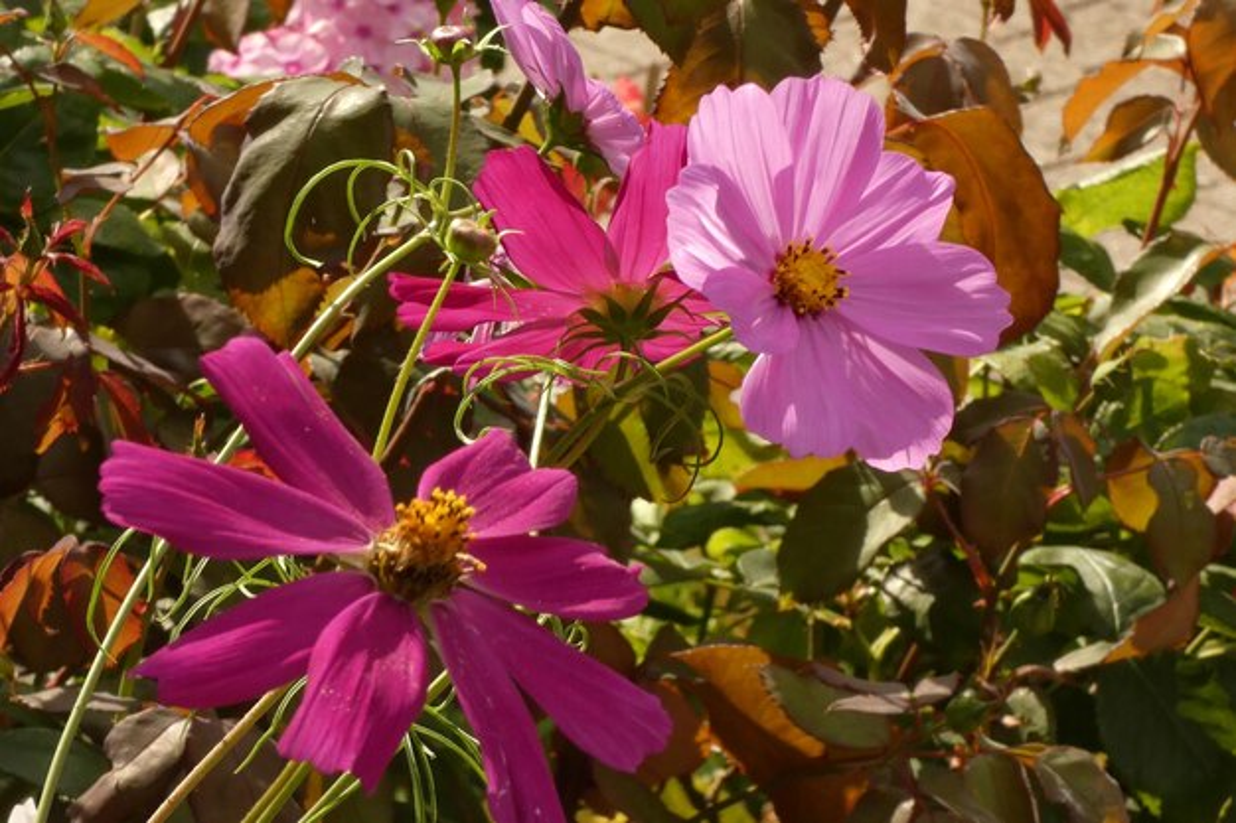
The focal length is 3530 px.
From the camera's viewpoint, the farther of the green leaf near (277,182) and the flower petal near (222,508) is the green leaf.
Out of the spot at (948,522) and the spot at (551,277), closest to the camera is the spot at (551,277).
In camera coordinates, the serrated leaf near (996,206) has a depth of 62.4 centimeters.
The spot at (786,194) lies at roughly 47.2 centimeters from the camera.
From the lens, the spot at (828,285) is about 46.7 centimeters away.
